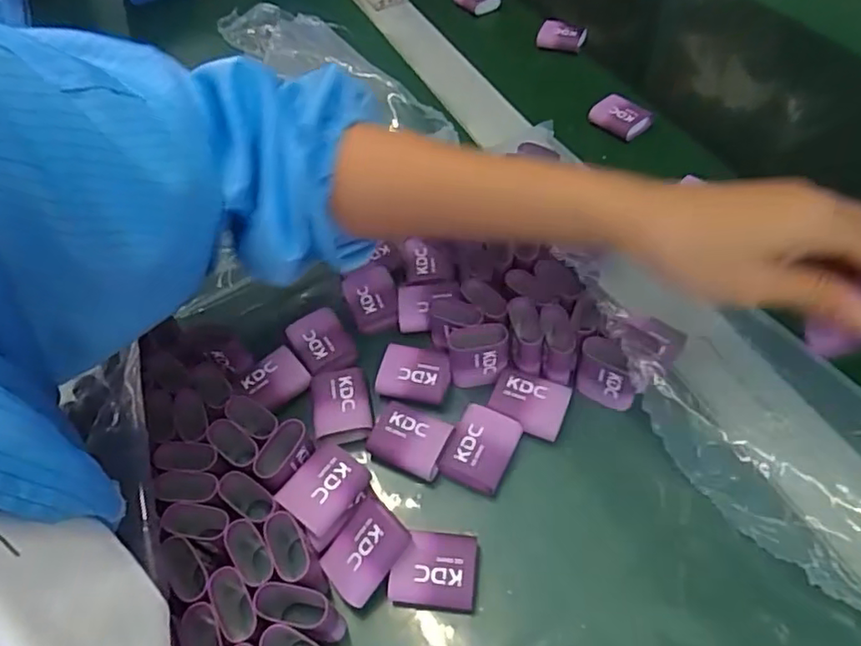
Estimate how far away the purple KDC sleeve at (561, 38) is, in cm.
58.7
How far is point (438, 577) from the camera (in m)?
0.291
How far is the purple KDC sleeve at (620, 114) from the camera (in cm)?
50.8
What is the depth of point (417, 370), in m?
0.360
